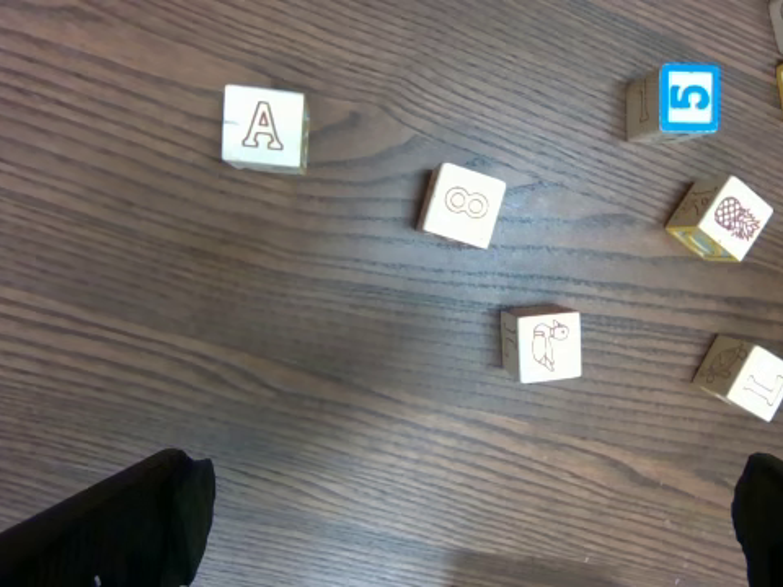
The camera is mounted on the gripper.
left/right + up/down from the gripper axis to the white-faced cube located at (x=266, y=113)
74mm left, 45mm up

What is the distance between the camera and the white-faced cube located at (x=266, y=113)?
208mm

